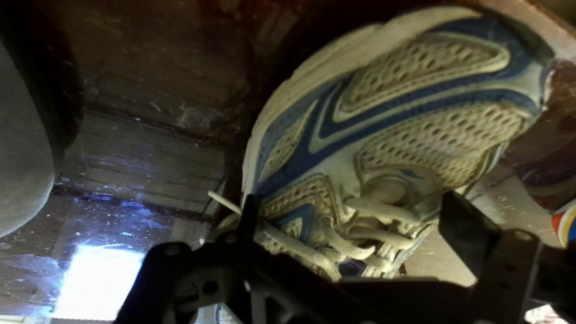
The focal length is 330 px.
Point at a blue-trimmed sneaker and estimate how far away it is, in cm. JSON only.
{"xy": [390, 120], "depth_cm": 13.0}
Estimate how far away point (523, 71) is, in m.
0.12
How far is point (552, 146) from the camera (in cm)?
21.7
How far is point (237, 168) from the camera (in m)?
0.21
